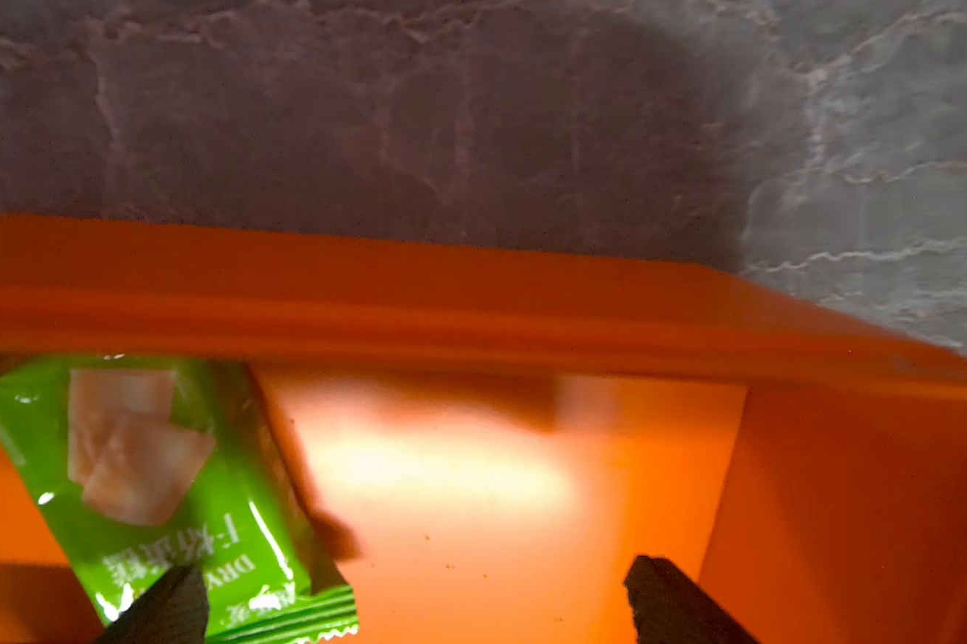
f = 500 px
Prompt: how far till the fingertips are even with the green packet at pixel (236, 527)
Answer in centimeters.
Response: 0.8 centimeters

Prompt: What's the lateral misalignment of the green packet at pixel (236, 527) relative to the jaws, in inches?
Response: left by 1.5 inches

